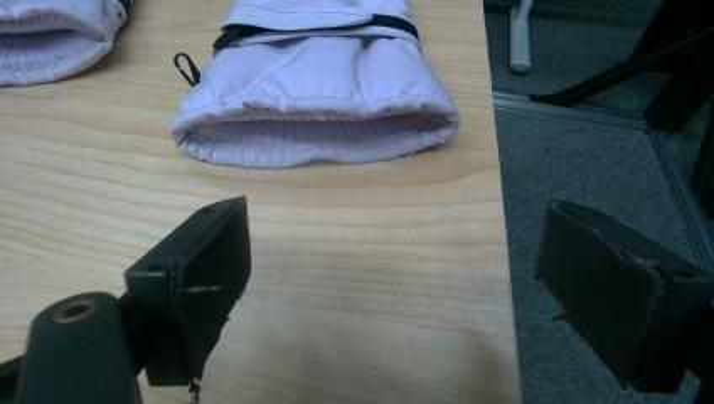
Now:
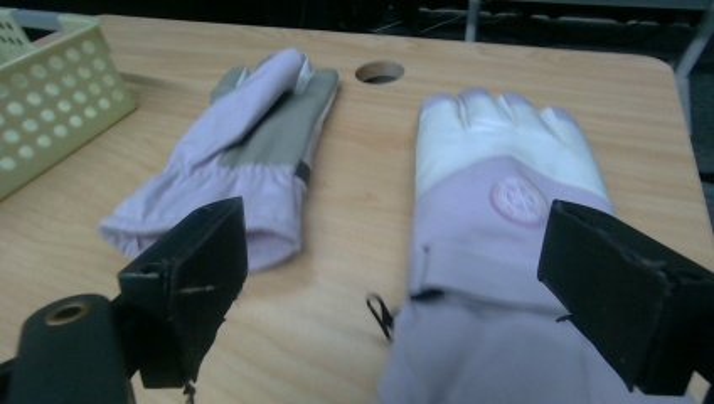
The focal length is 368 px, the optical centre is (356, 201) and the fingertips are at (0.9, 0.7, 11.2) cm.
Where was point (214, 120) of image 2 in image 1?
out of view
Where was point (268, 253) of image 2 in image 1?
[77, 56]
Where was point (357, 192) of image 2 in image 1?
[184, 20]
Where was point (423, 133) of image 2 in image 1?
out of view
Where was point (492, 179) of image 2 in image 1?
out of view
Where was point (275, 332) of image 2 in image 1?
[87, 118]
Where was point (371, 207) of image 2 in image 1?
[198, 29]
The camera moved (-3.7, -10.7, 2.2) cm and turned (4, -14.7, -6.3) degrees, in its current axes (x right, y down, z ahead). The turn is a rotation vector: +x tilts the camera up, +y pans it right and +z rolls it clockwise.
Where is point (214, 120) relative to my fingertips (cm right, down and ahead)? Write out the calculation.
Match in image 1: out of view, so can't triangulate
Estimated depth ≈ 27.2 cm
Right of the camera = (x − centre x) × depth ÷ focal length = (214 − 356) × 27.2 ÷ 368 = -10.5 cm
Down from the camera = (y − centre y) × depth ÷ focal length = (120 − 201) × 27.2 ÷ 368 = -6.0 cm
From the fingertips = (right, down, depth) − fingertips = (-10.5, -6.0, 27.2) − (0.9, 0.7, 11.2) = (-11.4, -6.7, 16.0) cm
If I closed now, would that point be between the fingertips? no
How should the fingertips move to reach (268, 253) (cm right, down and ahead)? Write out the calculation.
Match in image 1: (77, 56)
Lens distortion: small
With the camera's turn undone = (77, 56) rotated by (-4, 14.7, 6.3) degrees = (221, 82)
Disparity in y = 82 − 253 = -171 px
Pixels from centre = 82 − 201 = -119 px
Depth = (focal length × move down − pixels from centre × move ahead) ÷ disparity = (368 × (-10.7) − (-119) × 2.2) ÷ (-171) = (-3937.6 − (-261.8)) ÷ (-171) = -3675.8 ÷ (-171) = 21.5 cm
Right of the camera = (x − centre x) × depth ÷ focal length = (268 − 356) × 21.5 ÷ 368 = -5.1 cm
Down from the camera = (y − centre y) × depth ÷ focal length = (253 − 201) × 21.5 ÷ 368 = 3.0 cm
From the fingertips = (right, down, depth) − fingertips = (-5.1, 3.0, 21.5) − (0.9, 0.7, 11.2) = (-6.0, 2.3, 10.3) cm
If I closed now, would that point be between the fingertips? no
